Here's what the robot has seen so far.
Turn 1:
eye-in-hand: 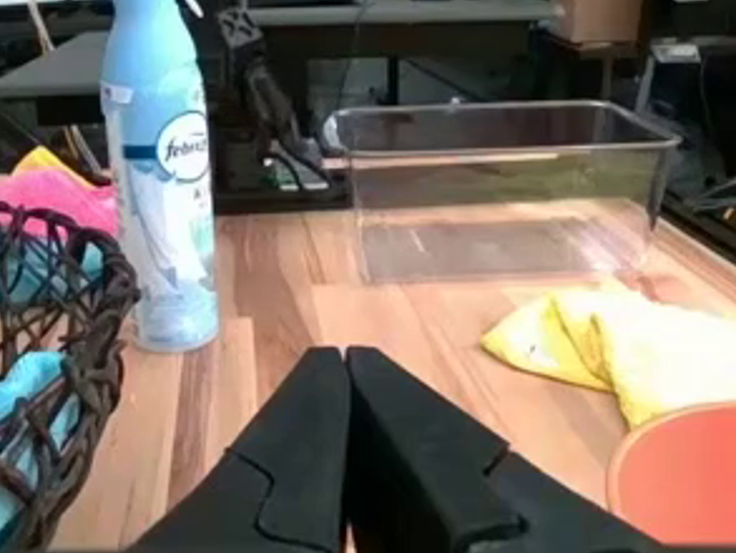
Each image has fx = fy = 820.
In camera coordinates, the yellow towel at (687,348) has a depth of 48.8 centimetres.
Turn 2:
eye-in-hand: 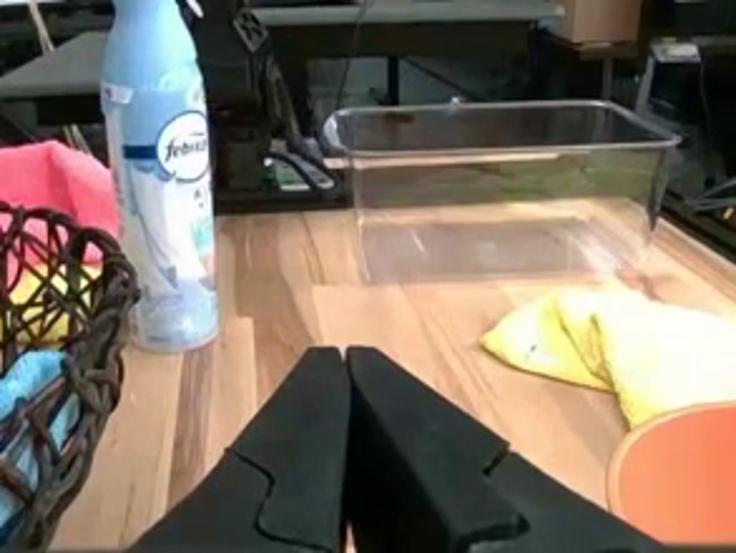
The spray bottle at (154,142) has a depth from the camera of 45.2 centimetres.
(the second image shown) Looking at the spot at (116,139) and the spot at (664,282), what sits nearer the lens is the spot at (116,139).
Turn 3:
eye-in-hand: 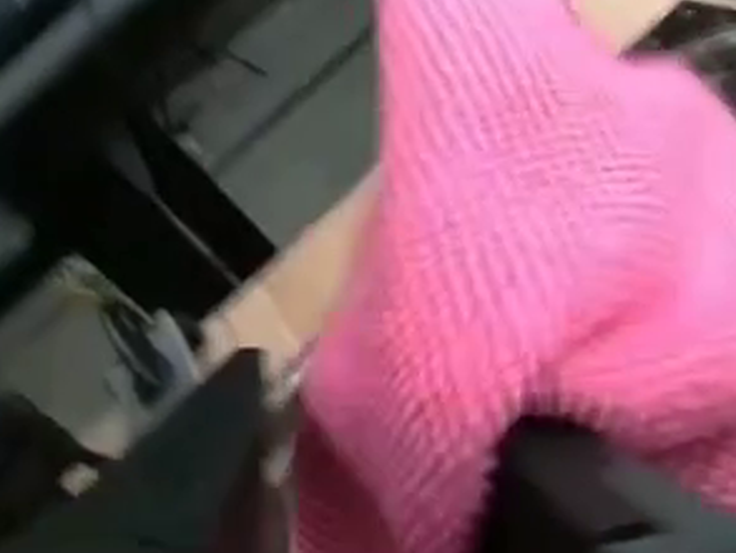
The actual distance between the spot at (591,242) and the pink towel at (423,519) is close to 3.5 centimetres.
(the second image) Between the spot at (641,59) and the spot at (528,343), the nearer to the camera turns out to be the spot at (528,343).
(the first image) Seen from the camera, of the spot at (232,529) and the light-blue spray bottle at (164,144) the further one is the light-blue spray bottle at (164,144).
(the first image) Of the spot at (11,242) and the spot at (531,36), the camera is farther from the spot at (531,36).
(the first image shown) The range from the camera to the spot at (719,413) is 23.0 centimetres.
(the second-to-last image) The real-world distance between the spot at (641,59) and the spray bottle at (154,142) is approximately 238.7 centimetres.
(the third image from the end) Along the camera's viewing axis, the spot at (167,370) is 48.5 centimetres out.
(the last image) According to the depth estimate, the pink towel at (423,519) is 9.0 centimetres from the camera.
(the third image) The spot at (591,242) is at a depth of 9.4 centimetres.
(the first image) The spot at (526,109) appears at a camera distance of 71.4 centimetres.
